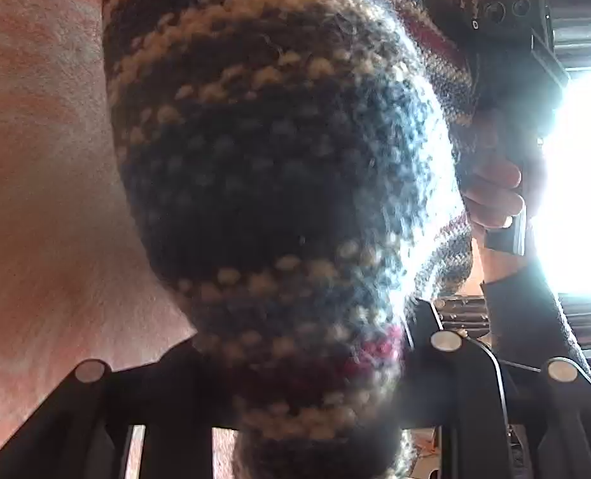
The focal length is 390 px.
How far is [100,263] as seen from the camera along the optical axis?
141mm

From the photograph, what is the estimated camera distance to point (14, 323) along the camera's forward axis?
107 mm

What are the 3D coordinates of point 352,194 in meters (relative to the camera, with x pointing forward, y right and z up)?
(0.062, 0.009, 0.007)

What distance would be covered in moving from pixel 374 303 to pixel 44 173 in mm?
119

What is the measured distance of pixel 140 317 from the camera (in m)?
0.159

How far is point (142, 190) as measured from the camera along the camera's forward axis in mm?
64

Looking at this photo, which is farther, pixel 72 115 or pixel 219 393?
pixel 72 115

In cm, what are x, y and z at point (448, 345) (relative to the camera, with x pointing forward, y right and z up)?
(7.7, 3.2, -2.4)

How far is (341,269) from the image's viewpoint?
0.209 ft

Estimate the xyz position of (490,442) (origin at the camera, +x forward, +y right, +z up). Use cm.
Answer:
(5.1, 3.0, -3.4)

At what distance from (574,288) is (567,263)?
0.196m

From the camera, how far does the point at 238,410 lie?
0.238ft

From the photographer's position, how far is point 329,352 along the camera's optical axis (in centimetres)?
6.5

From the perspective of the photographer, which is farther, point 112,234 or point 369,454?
point 112,234

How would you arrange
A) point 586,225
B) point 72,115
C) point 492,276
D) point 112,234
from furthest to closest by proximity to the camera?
point 586,225, point 492,276, point 112,234, point 72,115

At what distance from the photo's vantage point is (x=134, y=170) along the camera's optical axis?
6.4cm

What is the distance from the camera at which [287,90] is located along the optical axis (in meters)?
0.057

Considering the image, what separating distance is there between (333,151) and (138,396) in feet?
0.206

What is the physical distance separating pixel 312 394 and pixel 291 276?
0.023 metres

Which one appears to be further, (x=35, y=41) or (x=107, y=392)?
(x=35, y=41)

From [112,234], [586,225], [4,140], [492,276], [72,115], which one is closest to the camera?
[4,140]
